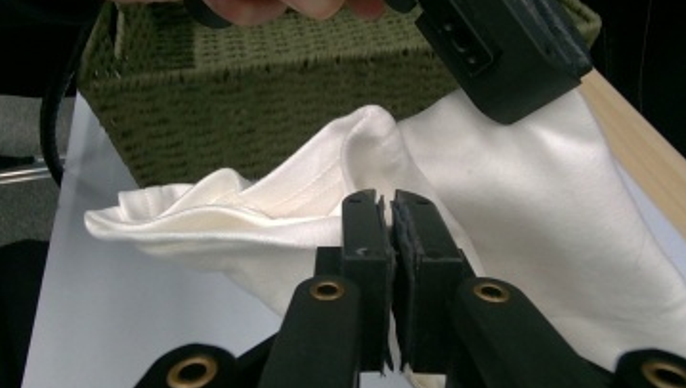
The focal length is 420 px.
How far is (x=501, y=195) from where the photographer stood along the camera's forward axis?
0.114 meters

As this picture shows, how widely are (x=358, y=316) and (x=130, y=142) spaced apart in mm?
291

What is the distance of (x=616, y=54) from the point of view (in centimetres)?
128.7

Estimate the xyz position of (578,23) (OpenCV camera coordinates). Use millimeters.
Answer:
(190, -137, 332)

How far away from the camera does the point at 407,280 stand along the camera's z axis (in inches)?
3.15

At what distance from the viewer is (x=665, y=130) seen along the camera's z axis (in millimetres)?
1242

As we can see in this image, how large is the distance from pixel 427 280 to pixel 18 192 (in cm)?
142.9

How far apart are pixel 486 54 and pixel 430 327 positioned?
0.073 metres

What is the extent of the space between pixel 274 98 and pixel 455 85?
14.6cm

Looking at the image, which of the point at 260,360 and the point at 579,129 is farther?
the point at 579,129

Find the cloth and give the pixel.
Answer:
[532, 213]

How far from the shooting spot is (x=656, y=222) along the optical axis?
35.7 cm

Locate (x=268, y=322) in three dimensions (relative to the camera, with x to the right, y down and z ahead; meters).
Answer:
(-0.053, 0.091, 0.293)

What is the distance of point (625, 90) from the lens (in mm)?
1308

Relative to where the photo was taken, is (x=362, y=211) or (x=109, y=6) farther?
(x=109, y=6)

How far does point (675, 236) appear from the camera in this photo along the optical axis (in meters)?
0.349

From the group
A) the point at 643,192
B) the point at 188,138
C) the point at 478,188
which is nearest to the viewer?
the point at 478,188

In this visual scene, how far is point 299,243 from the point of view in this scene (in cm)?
10.2
